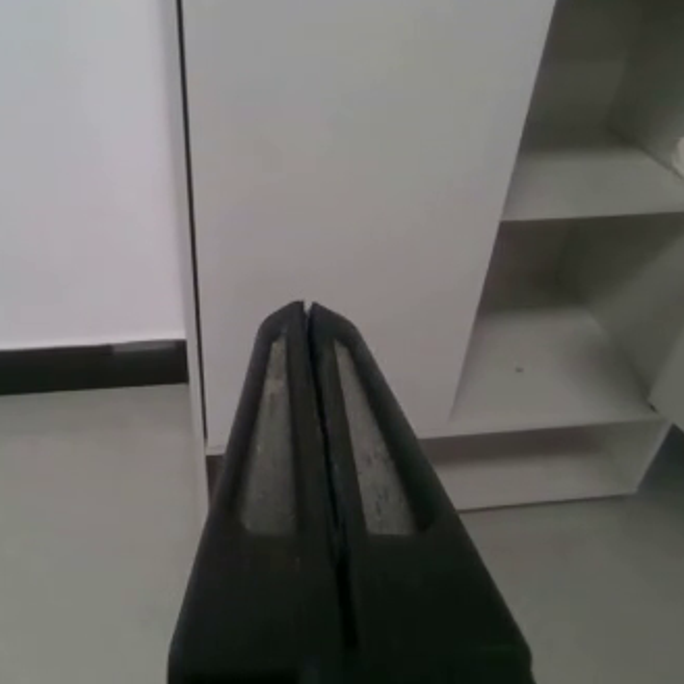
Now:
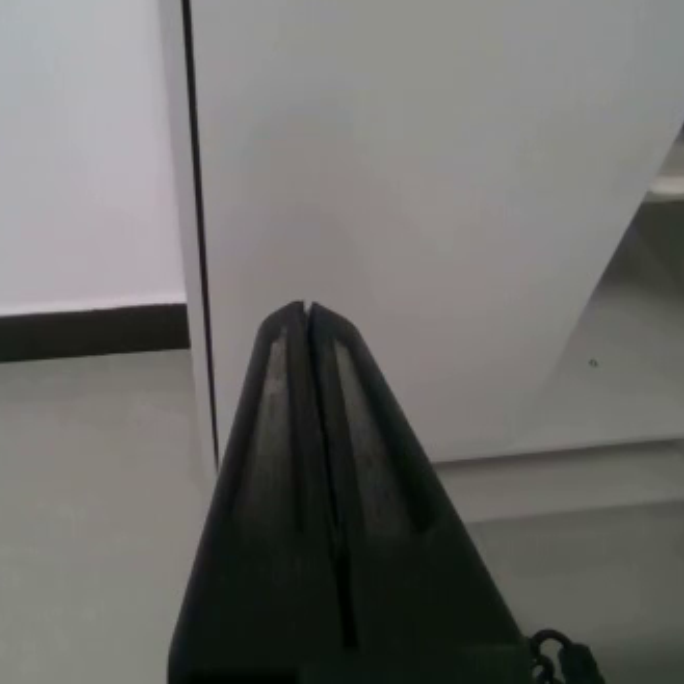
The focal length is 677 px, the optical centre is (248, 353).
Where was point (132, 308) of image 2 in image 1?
[136, 342]
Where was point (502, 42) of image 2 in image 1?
[385, 90]
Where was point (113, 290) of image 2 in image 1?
[121, 326]
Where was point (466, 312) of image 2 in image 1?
[390, 294]
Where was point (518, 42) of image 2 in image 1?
[395, 90]
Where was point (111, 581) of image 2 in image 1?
[117, 560]
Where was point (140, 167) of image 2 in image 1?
[146, 220]
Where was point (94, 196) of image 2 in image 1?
[109, 245]
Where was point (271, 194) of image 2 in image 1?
[241, 194]
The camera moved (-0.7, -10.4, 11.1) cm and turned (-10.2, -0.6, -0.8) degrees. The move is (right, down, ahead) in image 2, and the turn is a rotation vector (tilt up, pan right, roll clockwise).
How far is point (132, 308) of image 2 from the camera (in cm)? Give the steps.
Same point in image 1: (136, 342)
Lens distortion: small
Corrected for the turn = (136, 342) rotated by (10.2, 0.6, 0.8) degrees = (142, 218)
Shift in y = 218 - 308 = -90 px
Pixels from centre = 218 - 353 = -135 px
Depth = (focal length * move down - pixels from centre * move ahead) / shift = (677 * (-10.4) - (-135) * 11.1) / (-90) = (-7040.8 - (-1498.5)) / (-90) = -5542.3 / (-90) = 61.6 cm
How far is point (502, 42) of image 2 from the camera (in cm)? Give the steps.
Same point in image 1: (385, 90)
Lens distortion: small
Corrected for the turn = (385, 90) rotated by (10.2, 0.6, 0.8) degrees = (410, -59)
Shift in y = -59 - 42 = -101 px
Pixels from centre = -59 - 353 = -412 px
Depth = (focal length * move down - pixels from centre * move ahead) / shift = (677 * (-10.4) - (-412) * 11.1) / (-101) = (-7040.8 - (-4573.2)) / (-101) = -2467.6 / (-101) = 24.4 cm
